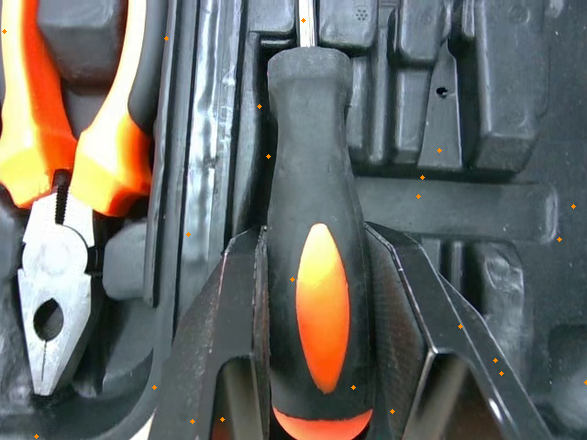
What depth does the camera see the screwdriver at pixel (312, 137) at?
92 millimetres.
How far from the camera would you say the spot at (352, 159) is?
104 millimetres.
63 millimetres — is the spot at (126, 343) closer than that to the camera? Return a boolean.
False
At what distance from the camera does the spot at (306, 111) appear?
94 millimetres.
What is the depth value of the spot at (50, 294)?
106 millimetres.
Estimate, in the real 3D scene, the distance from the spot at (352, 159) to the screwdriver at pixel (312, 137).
17 millimetres.
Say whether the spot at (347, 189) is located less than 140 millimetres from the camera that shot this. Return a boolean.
True
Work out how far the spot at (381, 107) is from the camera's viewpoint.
105 millimetres.
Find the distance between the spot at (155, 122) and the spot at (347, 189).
60 millimetres.
